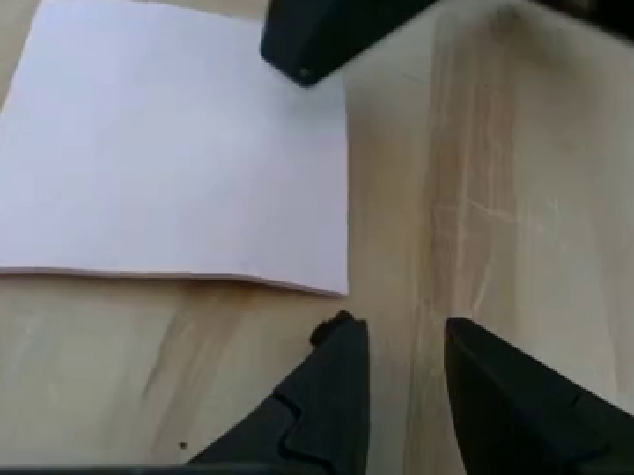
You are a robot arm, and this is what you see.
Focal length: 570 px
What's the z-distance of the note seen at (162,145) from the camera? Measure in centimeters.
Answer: 12.4
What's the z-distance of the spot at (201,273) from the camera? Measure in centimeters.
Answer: 10.9
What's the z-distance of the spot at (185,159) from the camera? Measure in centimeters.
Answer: 12.3
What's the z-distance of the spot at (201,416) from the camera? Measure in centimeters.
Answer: 9.6
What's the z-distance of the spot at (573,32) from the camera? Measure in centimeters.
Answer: 18.5
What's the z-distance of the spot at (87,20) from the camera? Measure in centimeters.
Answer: 14.0
